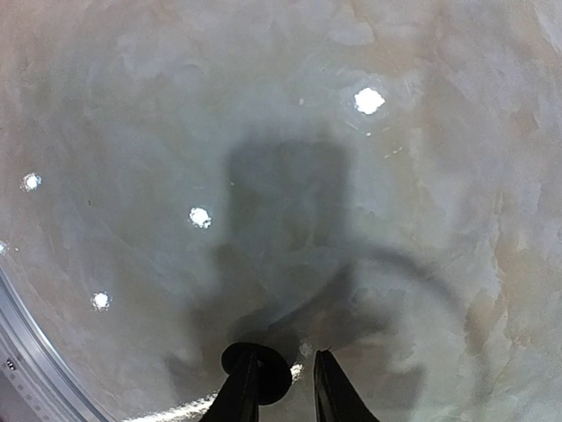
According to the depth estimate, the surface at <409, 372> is 10cm from the camera.
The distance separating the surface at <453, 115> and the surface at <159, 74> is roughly 10cm.
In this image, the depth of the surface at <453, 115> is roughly 8cm.
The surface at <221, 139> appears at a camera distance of 9cm.
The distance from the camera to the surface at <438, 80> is 8cm.
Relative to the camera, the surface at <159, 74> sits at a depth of 9cm.
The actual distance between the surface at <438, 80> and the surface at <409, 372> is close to 10cm.
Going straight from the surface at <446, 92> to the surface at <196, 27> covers 8cm.
